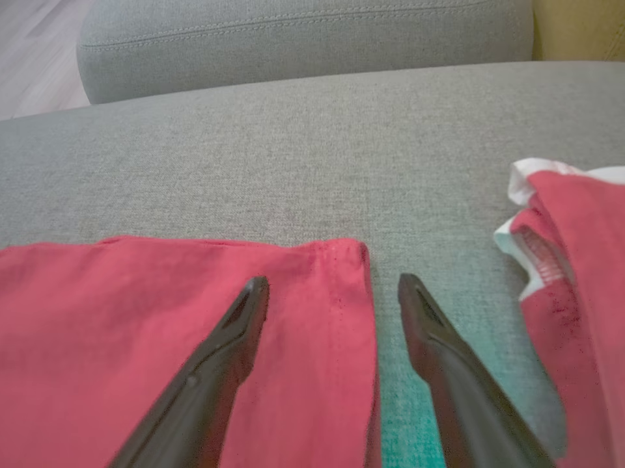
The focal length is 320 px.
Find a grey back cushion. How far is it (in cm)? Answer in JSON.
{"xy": [161, 46], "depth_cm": 34.6}
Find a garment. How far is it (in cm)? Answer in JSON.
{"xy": [622, 238], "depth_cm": 8.2}
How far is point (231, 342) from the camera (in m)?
0.080
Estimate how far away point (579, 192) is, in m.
0.095
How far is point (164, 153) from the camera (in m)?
0.178
